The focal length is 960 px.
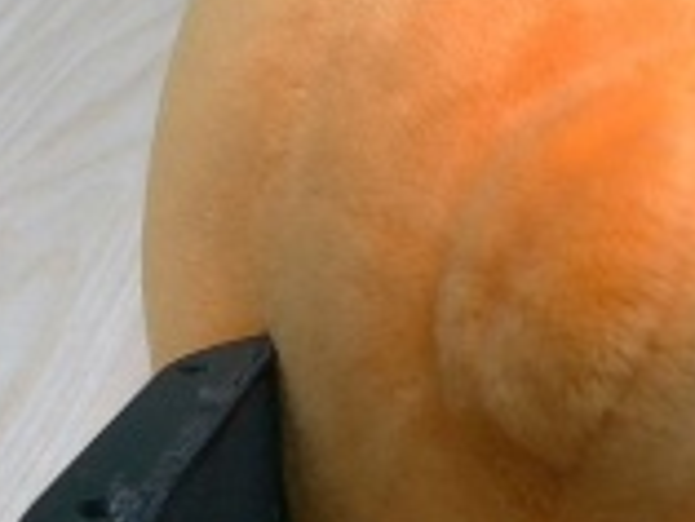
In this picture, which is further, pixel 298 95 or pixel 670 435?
pixel 298 95

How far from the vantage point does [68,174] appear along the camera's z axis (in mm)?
238

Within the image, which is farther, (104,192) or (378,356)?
(104,192)

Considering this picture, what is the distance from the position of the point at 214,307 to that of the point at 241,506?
0.022 meters

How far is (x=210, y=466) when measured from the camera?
7.5cm

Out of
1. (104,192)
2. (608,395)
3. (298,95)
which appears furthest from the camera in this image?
(104,192)

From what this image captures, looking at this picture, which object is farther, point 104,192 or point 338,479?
point 104,192

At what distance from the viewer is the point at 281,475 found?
89mm

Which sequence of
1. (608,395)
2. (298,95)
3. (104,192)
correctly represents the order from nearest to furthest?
(608,395) < (298,95) < (104,192)

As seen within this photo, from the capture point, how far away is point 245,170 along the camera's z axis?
0.091 m

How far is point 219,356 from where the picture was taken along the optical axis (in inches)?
3.50

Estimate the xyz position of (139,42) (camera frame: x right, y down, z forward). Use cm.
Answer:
(-5.4, -5.8, 27.4)

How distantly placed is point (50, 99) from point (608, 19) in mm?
207

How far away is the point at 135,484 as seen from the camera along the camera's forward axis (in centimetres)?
6.9

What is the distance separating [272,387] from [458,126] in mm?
29

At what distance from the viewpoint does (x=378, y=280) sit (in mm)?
79

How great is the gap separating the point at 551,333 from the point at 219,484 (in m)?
0.029

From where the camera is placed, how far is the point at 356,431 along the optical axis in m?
0.082

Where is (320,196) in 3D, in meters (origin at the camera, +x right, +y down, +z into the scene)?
(-0.002, -0.005, 0.084)

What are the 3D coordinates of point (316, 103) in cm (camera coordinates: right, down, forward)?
(-0.2, -1.3, 8.5)

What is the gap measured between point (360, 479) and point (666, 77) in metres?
0.042

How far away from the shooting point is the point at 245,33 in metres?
0.092
